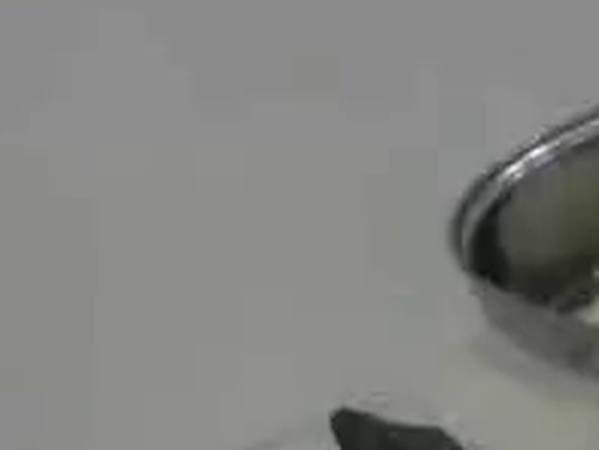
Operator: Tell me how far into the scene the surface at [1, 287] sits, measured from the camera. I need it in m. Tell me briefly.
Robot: From the lens, the surface at [1, 287] is about 0.691 m away.
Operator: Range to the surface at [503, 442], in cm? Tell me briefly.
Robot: Measured from the camera, the surface at [503, 442] is 32.2 cm away.
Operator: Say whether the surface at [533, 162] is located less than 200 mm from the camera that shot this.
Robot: no
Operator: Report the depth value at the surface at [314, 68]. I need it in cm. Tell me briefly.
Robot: The z-distance from the camera to the surface at [314, 68] is 68.7 cm.
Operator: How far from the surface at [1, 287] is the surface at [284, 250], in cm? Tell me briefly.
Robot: distance from the surface at [284, 250] to the surface at [1, 287] is roughly 20.1 cm
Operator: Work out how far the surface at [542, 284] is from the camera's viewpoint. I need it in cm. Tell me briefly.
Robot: The depth of the surface at [542, 284] is 47.7 cm.
